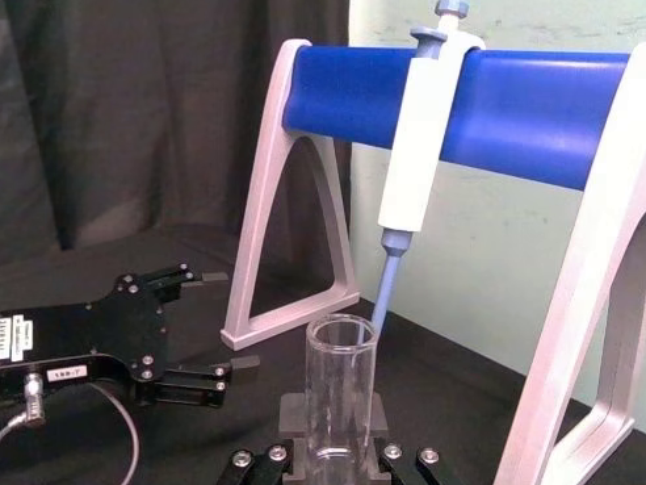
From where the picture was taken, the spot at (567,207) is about 69 cm away.
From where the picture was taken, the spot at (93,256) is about 68 cm away.
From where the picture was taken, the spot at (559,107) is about 28 cm away.
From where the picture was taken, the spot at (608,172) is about 25 cm away.
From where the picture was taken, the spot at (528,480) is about 29 cm away.
